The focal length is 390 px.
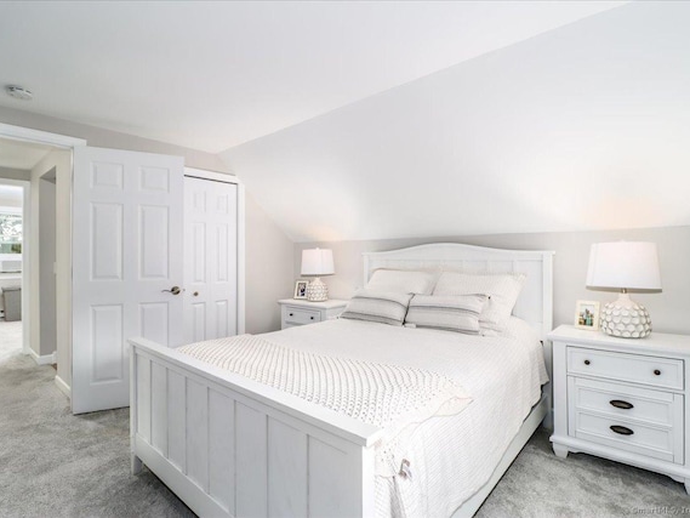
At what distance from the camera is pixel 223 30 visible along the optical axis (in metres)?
1.78

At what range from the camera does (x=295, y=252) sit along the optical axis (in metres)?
4.60

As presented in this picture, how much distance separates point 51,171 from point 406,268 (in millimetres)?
3572

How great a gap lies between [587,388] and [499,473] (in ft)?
2.47

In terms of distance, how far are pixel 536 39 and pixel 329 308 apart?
102 inches

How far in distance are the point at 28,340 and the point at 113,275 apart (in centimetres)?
260

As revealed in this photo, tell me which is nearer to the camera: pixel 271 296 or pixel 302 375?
pixel 302 375

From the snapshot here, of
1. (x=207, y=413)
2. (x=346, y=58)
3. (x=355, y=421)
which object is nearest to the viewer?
(x=355, y=421)

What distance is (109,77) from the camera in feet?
7.39

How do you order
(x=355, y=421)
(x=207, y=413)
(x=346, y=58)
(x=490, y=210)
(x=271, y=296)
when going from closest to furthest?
(x=355, y=421) → (x=207, y=413) → (x=346, y=58) → (x=490, y=210) → (x=271, y=296)

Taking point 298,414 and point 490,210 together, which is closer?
point 298,414

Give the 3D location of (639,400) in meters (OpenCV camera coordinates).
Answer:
(1.53, 0.74, 2.03)

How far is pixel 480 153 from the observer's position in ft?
8.24

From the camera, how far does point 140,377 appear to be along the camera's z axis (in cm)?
205

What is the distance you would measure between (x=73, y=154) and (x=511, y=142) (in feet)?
10.1

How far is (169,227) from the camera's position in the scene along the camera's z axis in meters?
3.22

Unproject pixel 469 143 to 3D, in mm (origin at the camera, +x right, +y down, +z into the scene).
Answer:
(795, -733, 2479)

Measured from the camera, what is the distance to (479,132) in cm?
238

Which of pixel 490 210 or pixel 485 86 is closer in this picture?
pixel 485 86

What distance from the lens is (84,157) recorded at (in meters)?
2.89

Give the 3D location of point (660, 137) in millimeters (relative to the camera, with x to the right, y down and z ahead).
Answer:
(1587, -611, 1969)

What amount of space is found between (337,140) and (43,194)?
3.41m

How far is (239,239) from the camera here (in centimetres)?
403
